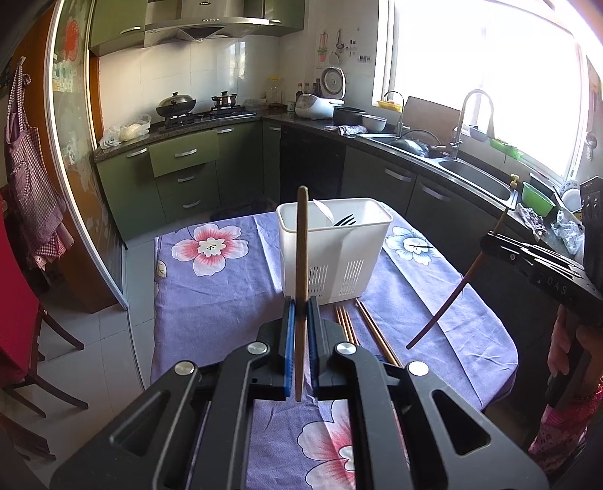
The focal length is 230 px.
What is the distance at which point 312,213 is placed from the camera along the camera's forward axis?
30.9cm

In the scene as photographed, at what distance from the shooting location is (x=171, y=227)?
5.440 feet

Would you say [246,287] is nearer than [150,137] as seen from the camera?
Yes

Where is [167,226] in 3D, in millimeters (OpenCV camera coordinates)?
(-1051, -161, 1630)

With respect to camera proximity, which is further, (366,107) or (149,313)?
(366,107)

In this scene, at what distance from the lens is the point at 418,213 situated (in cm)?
84.6

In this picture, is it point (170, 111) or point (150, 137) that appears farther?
point (170, 111)

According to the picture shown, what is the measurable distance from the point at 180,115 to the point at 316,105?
1063 mm

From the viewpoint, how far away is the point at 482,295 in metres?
0.677

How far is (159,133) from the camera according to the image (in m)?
1.236

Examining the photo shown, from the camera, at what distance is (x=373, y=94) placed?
1328mm

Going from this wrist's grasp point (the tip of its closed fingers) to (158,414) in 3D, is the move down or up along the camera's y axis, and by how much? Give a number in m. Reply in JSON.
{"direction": "down", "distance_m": 0.017}

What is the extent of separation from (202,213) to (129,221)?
2.010ft

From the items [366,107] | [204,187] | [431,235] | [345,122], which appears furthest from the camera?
[204,187]

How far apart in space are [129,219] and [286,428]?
176.0 cm

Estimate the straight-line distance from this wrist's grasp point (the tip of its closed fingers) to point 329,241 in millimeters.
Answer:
154

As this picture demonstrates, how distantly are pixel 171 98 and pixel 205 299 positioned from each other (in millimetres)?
1648

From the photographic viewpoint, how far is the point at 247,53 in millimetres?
1589

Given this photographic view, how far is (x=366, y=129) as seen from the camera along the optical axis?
1.176 metres

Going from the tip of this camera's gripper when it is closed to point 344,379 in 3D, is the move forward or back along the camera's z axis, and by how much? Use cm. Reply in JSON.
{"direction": "back", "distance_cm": 6.0}

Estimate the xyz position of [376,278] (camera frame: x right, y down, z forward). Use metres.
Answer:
(0.144, 0.060, 0.418)

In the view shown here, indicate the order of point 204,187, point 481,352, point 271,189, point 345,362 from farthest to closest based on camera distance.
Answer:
1. point 271,189
2. point 204,187
3. point 481,352
4. point 345,362

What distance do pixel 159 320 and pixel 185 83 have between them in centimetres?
206.4

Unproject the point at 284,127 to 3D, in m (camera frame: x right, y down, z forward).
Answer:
(-0.098, -0.782, 1.383)

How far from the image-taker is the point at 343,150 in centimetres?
106.9

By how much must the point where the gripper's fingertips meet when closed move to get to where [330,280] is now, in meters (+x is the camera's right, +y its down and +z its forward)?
(0.044, 0.013, 0.196)

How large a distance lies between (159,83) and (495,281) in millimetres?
2519
